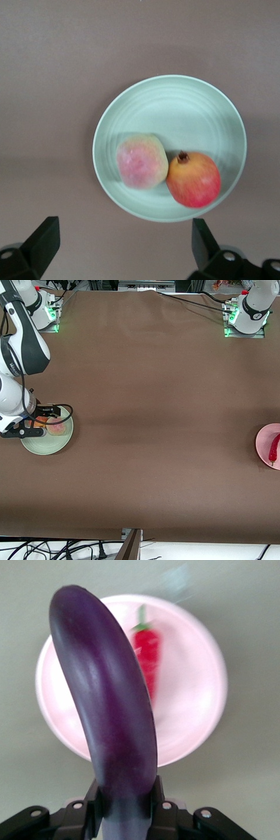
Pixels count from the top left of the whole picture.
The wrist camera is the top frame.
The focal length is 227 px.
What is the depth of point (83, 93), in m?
0.329
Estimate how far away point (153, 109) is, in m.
0.334
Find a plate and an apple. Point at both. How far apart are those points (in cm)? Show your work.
Plate: at (188, 111), depth ≈ 33.6 cm
Apple: at (193, 180), depth ≈ 29.3 cm
Difference in the image plane ≈ 9.5 cm
Depth difference = 33.6 - 29.3 = 4.3 cm
Total distance = sqrt(difference in the image plane^2 + depth difference^2) = sqrt(9.5^2 + 4.3^2) = 10.4 cm
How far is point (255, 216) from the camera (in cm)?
39.3
